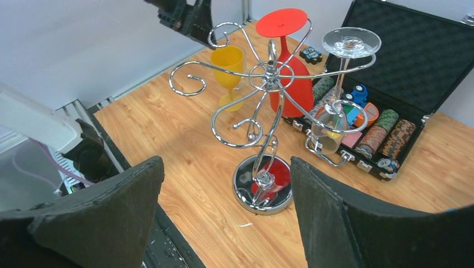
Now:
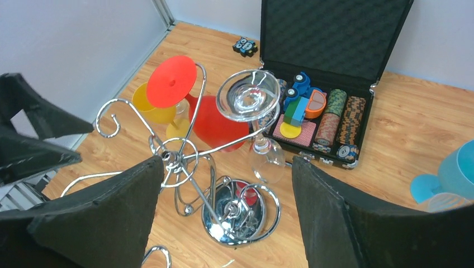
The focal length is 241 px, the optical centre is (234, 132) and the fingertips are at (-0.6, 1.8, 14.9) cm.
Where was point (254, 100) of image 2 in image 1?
[353, 47]
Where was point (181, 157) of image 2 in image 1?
[277, 76]
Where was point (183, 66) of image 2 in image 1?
[294, 15]
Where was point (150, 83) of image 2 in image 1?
[260, 21]
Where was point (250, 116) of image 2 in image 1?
[349, 54]
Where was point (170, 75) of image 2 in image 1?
[280, 19]
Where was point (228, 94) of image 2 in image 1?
[330, 39]
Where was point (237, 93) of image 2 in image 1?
[337, 40]
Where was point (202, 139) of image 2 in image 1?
[269, 102]
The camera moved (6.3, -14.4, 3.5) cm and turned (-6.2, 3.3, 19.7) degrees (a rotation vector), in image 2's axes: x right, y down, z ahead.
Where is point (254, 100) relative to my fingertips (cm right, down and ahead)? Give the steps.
Match in image 1: (353, 47)
Lens distortion: small
Corrected for the turn = (353, 47) rotated by (6.2, -3.3, -19.7) degrees = (302, -15)
Shift in y = -15 - 100 = -115 px
Pixels from centre = -15 - 132 = -147 px
Depth = (focal length · move down - pixels from centre · move ahead) / shift = (241 · (-14.4) - (-147) · 3.5) / (-115) = (-3470.4 - (-514.5)) / (-115) = -2955.9 / (-115) = 25.7 cm
Right of the camera = (x - centre x) · depth / focal length = (254 - 234) · 25.7 / 241 = 2.1 cm
Down from the camera = (y - centre y) · depth / focal length = (100 - 132) · 25.7 / 241 = -3.4 cm
From the fingertips = (right, down, depth) - fingertips = (2.1, -3.4, 25.7) - (-0.6, 1.8, 14.9) = (2.7, -5.2, 10.8) cm
Between the fingers? no
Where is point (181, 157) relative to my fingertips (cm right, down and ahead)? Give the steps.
Match in image 1: (277, 76)
Lens distortion: small
Corrected for the turn = (277, 76) rotated by (6.2, -3.3, -19.7) degrees = (238, 39)
Shift in y = 39 - 157 = -118 px
Pixels from centre = 39 - 132 = -93 px
Depth = (focal length · move down - pixels from centre · move ahead) / shift = (241 · (-14.4) - (-93) · 3.5) / (-118) = (-3470.4 - (-325.5)) / (-118) = -3144.9 / (-118) = 26.7 cm
Right of the camera = (x - centre x) · depth / focal length = (181 - 234) · 26.7 / 241 = -5.9 cm
Down from the camera = (y - centre y) · depth / focal length = (157 - 132) · 26.7 / 241 = 2.8 cm
From the fingertips = (right, down, depth) - fingertips = (-5.9, 2.8, 26.7) - (-0.6, 1.8, 14.9) = (-5.3, 1.0, 11.8) cm
Between the fingers? no
